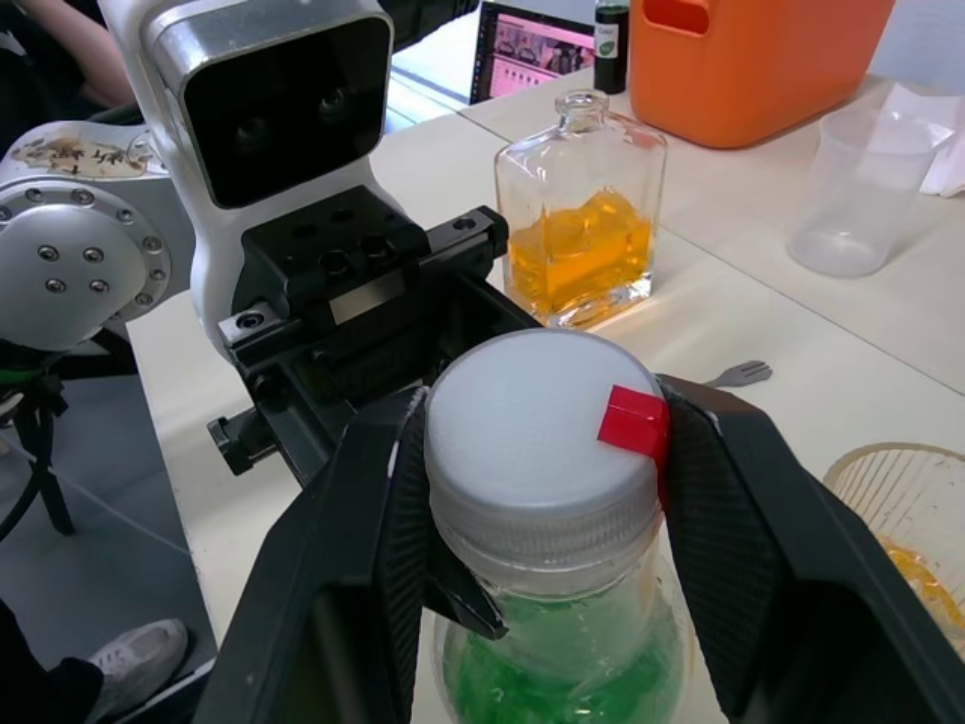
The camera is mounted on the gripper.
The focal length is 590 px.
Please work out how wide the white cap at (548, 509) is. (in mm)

32

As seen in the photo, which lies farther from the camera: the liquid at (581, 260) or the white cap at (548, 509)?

liquid

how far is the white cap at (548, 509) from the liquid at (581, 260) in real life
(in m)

0.305

